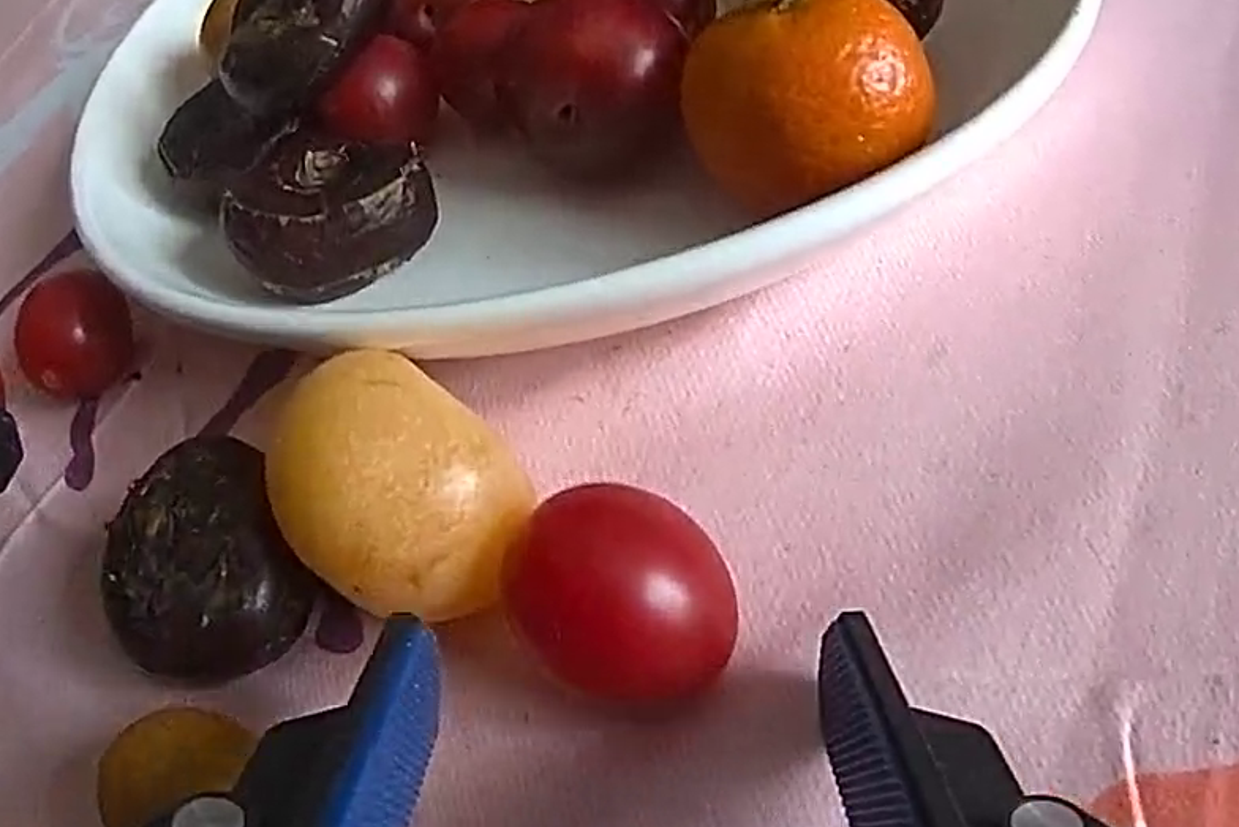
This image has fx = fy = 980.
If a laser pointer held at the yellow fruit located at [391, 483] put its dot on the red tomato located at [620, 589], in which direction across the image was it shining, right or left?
right

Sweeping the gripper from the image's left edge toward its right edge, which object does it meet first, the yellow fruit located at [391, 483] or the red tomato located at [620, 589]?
the yellow fruit

